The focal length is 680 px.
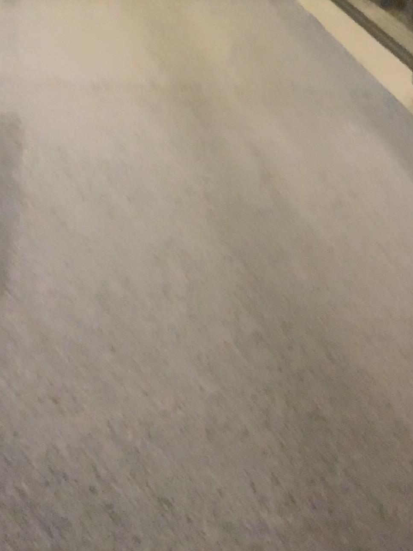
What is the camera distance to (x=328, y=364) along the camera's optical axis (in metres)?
1.92

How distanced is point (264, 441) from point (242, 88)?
2.33 metres

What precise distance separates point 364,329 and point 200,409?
0.59 m

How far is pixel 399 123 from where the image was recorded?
10.7 feet

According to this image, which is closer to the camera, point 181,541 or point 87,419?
point 181,541

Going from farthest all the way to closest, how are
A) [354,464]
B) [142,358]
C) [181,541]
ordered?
[142,358] > [354,464] > [181,541]

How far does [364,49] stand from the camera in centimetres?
421

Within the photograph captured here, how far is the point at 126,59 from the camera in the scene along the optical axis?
12.5 ft

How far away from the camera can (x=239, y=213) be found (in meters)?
2.54

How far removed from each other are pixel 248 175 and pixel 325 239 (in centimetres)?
52

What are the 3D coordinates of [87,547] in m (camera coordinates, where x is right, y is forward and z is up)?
(-0.24, 1.46, -0.56)

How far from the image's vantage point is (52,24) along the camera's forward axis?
13.9 feet

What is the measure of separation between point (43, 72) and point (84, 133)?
788mm

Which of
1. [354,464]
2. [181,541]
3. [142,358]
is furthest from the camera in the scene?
[142,358]

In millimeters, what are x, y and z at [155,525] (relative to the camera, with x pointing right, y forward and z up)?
(-108, 1507, -533)

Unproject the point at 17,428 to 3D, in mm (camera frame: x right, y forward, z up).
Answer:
(-455, 1692, -367)

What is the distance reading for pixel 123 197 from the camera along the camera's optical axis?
258cm

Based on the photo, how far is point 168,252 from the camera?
2.32m

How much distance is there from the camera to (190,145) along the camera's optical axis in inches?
117

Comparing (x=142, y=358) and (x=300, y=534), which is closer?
(x=300, y=534)

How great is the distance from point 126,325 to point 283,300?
497mm

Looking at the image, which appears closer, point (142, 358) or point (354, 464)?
point (354, 464)

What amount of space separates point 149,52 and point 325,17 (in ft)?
5.18
